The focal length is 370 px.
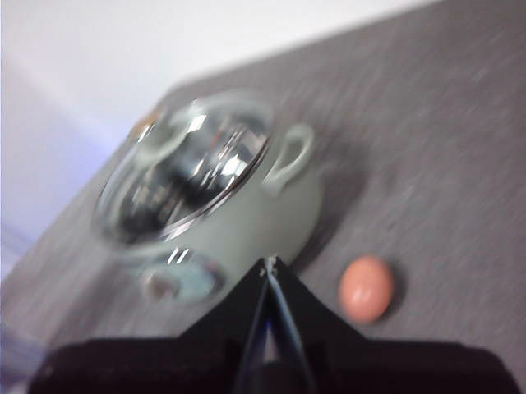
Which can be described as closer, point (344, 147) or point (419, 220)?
point (419, 220)

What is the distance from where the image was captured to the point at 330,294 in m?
0.369

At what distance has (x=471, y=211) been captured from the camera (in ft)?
1.150

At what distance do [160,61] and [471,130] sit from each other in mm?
920

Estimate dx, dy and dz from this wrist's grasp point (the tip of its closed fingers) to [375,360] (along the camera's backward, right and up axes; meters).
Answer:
(0.079, 0.016, 0.002)

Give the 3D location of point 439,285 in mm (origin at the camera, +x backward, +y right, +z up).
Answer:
(-320, 147, -77)

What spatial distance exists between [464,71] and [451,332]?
35.1 cm

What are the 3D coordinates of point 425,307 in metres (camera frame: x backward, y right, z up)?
(-0.315, 0.132, -0.095)

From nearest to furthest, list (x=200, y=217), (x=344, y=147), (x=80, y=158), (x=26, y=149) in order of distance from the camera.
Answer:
(x=200, y=217), (x=344, y=147), (x=26, y=149), (x=80, y=158)

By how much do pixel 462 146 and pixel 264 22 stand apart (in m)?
0.614

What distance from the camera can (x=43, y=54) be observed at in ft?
4.072

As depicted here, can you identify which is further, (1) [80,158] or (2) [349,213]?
(1) [80,158]

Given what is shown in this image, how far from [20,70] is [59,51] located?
130 mm

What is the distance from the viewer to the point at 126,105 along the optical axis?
4.267 ft

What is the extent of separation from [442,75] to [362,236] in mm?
269

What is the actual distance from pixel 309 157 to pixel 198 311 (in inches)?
9.16

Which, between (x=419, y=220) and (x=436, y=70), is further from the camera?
(x=436, y=70)

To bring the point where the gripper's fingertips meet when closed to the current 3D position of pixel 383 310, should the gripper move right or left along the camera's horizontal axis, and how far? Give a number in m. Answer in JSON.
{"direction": "right", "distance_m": 0.098}

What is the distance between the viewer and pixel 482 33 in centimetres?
52.2

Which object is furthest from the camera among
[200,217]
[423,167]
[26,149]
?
[26,149]

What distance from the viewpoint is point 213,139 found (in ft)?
1.595

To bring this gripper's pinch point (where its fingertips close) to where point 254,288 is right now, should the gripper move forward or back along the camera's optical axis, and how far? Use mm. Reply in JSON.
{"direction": "back", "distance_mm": 31}

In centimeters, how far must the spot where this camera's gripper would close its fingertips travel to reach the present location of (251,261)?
23.0

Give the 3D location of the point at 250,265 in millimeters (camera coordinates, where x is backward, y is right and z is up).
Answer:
(-363, -19, -69)

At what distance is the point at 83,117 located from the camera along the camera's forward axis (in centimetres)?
132.8

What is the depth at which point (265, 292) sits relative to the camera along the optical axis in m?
0.108

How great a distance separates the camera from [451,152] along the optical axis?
409mm
